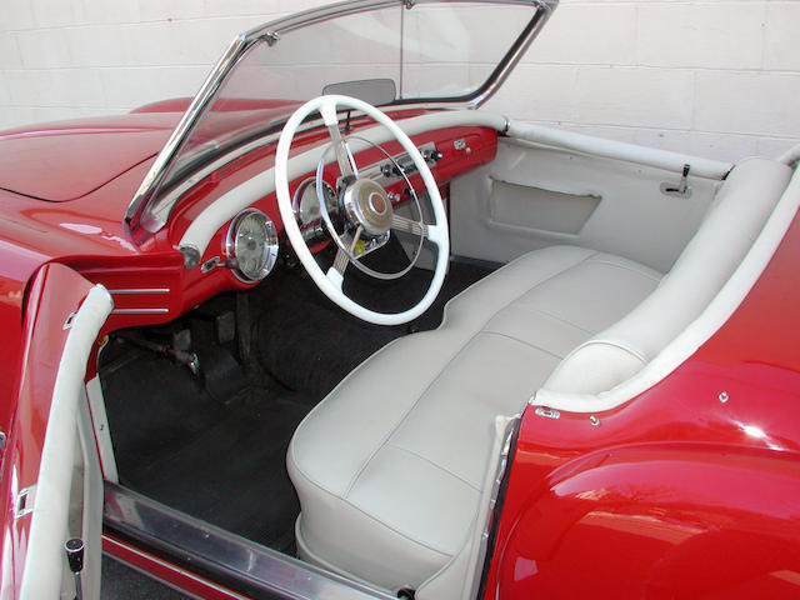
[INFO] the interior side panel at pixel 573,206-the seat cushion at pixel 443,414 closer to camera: seat cushion
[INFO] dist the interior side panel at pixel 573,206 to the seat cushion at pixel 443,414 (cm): 116.9
